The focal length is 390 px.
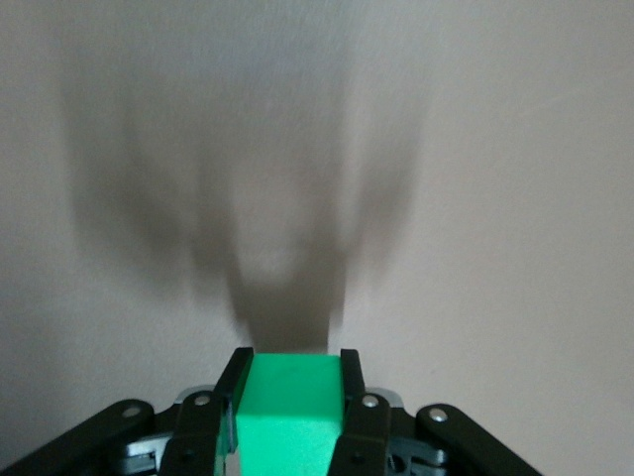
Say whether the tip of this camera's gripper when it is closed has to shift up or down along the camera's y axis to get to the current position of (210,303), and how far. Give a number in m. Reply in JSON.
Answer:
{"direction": "up", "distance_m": 0.034}

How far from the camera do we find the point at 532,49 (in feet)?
0.524

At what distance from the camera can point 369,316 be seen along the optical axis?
189 millimetres

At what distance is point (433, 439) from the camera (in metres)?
0.102

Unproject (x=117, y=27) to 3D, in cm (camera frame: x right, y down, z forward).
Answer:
(-7.5, -8.0, 14.1)

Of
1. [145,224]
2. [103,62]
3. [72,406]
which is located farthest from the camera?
[72,406]

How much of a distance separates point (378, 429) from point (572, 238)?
147 millimetres

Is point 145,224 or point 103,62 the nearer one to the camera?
point 103,62

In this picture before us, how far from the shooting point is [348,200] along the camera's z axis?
0.169 meters

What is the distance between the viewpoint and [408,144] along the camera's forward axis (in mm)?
165

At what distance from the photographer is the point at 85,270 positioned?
16.4 cm

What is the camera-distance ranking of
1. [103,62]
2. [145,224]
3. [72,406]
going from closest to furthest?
[103,62]
[145,224]
[72,406]

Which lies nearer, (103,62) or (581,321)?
(103,62)

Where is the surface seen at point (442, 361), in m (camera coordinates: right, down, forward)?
(0.064, 0.062, 0.200)

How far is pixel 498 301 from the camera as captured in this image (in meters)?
0.194

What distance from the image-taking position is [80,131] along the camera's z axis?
0.488 ft

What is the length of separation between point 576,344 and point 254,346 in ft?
0.562

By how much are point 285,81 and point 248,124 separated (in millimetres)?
23

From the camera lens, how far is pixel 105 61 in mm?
143

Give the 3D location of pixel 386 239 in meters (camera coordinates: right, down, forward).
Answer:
(0.031, -0.001, 0.177)

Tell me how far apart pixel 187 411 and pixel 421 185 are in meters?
0.127

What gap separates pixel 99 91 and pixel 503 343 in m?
0.219

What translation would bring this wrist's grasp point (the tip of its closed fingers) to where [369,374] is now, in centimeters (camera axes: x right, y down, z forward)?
(3.6, 0.6, 3.5)

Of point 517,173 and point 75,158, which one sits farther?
point 517,173

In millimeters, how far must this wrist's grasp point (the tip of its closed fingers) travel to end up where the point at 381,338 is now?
53

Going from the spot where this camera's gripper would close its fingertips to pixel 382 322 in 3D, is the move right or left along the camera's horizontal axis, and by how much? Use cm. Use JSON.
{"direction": "right", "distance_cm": 4.2}

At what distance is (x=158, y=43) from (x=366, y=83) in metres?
0.081
